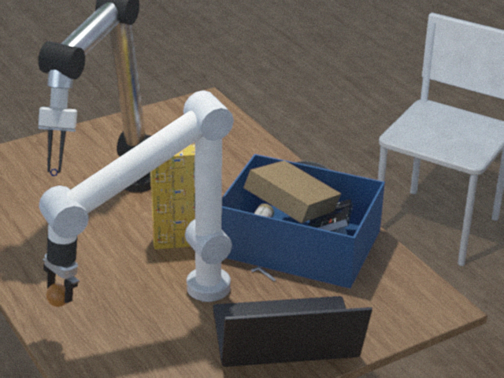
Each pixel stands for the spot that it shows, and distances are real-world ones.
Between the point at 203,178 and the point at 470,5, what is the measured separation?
13.911 ft

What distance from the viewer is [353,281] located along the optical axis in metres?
3.130

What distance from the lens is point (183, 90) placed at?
5768 millimetres

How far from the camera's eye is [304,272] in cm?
313.7

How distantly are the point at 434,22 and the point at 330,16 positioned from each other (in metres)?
2.037

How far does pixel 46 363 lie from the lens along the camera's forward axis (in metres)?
2.833

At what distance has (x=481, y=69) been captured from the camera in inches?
179.17

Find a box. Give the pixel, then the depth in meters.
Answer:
[292,190], 3.115 meters

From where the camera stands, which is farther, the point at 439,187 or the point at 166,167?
the point at 439,187

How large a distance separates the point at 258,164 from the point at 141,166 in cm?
69.9

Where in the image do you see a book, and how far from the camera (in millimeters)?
[334,217], 3181 millimeters

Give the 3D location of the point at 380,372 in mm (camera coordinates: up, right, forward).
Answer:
(-652, 457, 4027)

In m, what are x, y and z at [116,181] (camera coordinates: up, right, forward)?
(0.018, -0.324, 2.726)

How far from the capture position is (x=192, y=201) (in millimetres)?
3173

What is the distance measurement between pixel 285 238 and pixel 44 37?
353.2cm

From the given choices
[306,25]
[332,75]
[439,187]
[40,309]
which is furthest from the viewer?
[306,25]

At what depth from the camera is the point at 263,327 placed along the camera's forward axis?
8.876 ft

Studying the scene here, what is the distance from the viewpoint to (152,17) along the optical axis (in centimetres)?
650.3

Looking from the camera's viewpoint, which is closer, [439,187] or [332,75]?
[439,187]
